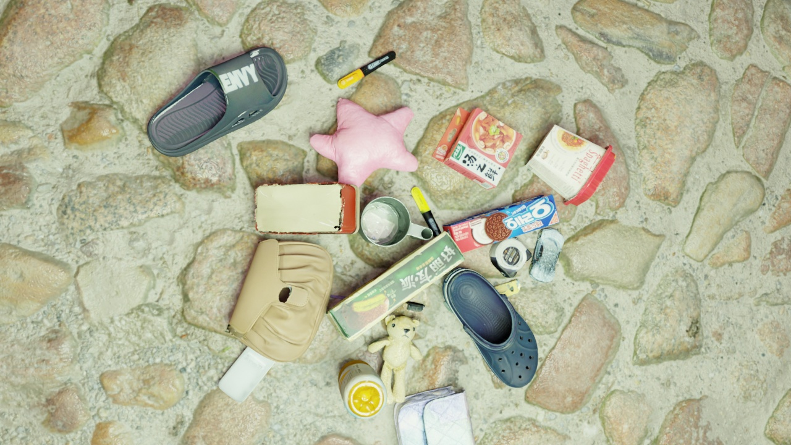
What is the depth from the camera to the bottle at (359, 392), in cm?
92.6
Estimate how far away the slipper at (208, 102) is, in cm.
95.8
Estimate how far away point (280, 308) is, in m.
0.897
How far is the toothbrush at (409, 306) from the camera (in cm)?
102.3
